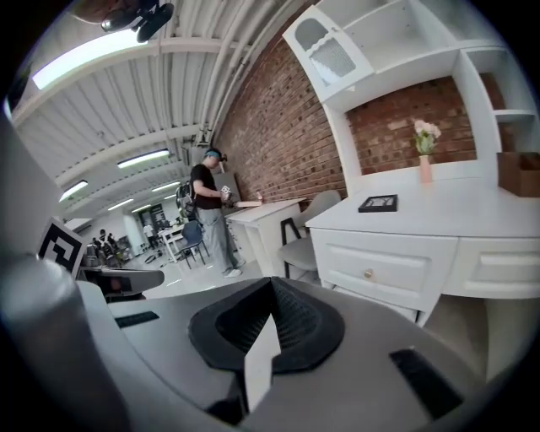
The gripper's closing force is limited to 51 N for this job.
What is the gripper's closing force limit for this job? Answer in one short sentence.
The closing force limit is 51 N.
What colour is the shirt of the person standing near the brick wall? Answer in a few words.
Black.
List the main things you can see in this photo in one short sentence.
I can see a white desk with shelves, a vase of flowers, chairs, a standing person, a brick wall and ceiling lights.
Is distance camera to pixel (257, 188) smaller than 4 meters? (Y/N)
Y
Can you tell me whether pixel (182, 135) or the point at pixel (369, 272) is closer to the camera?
point at pixel (369, 272)
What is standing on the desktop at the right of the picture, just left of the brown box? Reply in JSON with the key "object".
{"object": "vase of flowers"}
